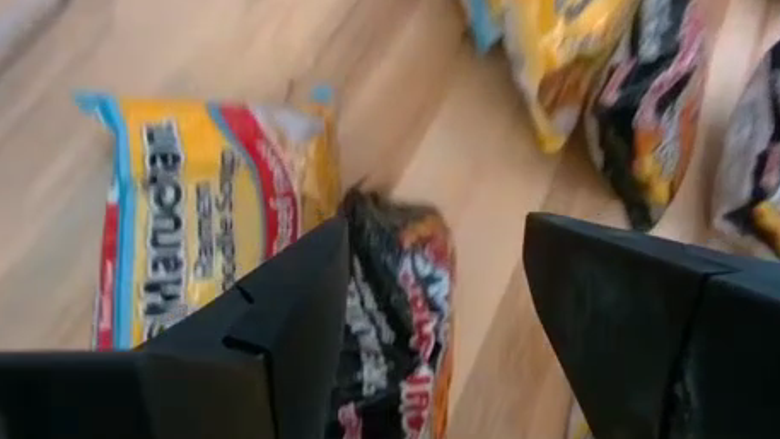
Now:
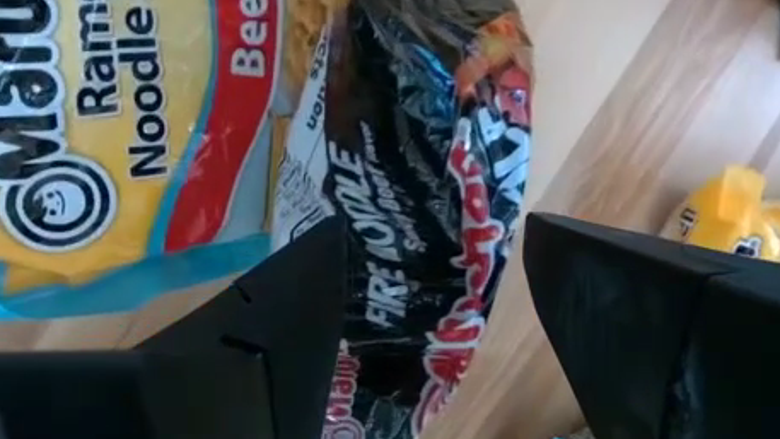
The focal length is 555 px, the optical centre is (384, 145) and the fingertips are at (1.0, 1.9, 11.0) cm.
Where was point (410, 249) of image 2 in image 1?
[386, 340]
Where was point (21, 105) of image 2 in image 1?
[163, 273]
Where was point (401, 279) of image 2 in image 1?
[383, 361]
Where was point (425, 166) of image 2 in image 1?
[391, 287]
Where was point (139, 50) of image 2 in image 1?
[225, 241]
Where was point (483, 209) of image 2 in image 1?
[423, 308]
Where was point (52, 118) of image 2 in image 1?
[179, 281]
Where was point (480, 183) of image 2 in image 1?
[419, 293]
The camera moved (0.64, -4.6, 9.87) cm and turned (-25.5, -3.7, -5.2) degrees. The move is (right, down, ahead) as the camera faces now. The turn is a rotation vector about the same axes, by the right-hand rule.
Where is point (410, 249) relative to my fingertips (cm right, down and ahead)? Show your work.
Same point in image 1: (386, 340)
Lens distortion: small
Without the rotation = (386, 340) rotated by (25.5, 3.7, 5.2) degrees = (416, 87)
Parallax in y = 87 - 249 = -162 px
Pixels from centre = 87 - 145 = -58 px
Depth = (focal length * move down - pixels from centre * move ahead) / parallax = (555 * (-4.6) - (-58) * 9.87) / (-162) = (-2553 - (-572.46)) / (-162) = -1980.54 / (-162) = 12.2 cm
Right of the camera = (x - centre x) * depth / focal length = (410 - 384) * 12.2 / 555 = 0.6 cm
Down from the camera = (y - centre y) * depth / focal length = (249 - 145) * 12.2 / 555 = 2.3 cm
Offset = (right, down, depth) - fingertips = (0.6, 2.3, 12.2) - (1.0, 1.9, 11.0) = (-0.4, 0.4, 1.2) cm
Between the fingers? maybe
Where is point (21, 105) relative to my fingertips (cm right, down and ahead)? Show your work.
Same point in image 1: (163, 273)
Lens distortion: small
Without the rotation = (163, 273) rotated by (25.5, 3.7, 5.2) degrees = (204, 3)
Parallax in x = 204 - 21 = 183 px
Pixels from centre = 204 - 384 = -180 px
Depth = (focal length * move right - pixels from centre * move ahead) / parallax = (555 * 0.64 - (-180) * 9.87) / 183 = (355.2 - (-1776.6)) / 183 = 2131.8 / 183 = 11.6 cm
Right of the camera = (x - centre x) * depth / focal length = (21 - 384) * 11.6 / 555 = -7.6 cm
Down from the camera = (y - centre y) * depth / focal length = (105 - 145) * 11.6 / 555 = -0.8 cm
Offset = (right, down, depth) - fingertips = (-7.6, -0.8, 11.6) - (1.0, 1.9, 11.0) = (-8.6, -2.7, 0.6) cm
Between the fingers? no
